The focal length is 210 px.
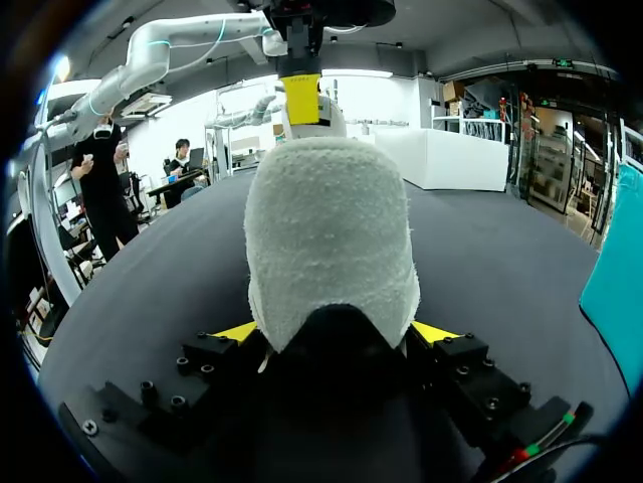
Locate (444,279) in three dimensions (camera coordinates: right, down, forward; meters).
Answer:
(0.098, 0.029, 0.173)

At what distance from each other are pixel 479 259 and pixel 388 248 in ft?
0.620

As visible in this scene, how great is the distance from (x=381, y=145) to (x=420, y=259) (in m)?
0.579

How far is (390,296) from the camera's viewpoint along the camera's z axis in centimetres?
7.5

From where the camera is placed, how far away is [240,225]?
0.308 meters

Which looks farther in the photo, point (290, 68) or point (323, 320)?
point (290, 68)

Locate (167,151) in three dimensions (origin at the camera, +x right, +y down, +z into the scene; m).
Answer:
(-4.157, -2.360, 3.533)

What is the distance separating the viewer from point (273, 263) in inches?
2.70

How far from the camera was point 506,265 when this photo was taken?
18.0cm

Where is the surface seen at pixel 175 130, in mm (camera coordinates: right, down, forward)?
(-3907, -2840, 3398)

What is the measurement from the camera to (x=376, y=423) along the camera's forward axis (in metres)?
0.078

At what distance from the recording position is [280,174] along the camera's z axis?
0.060 m

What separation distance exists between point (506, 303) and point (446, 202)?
0.274 m

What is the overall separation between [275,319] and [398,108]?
17.107 ft

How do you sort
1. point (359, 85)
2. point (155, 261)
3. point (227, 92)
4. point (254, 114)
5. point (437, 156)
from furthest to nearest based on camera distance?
point (359, 85) → point (227, 92) → point (254, 114) → point (437, 156) → point (155, 261)

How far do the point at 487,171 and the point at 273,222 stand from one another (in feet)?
1.932

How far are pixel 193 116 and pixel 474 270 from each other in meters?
5.670

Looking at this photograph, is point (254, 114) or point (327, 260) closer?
point (327, 260)

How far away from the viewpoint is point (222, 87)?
3214mm

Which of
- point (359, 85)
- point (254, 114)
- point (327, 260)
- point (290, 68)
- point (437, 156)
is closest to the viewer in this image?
point (327, 260)

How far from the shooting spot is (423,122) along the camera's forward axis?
399.0 cm

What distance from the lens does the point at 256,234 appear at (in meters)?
0.068

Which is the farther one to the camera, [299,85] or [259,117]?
[259,117]
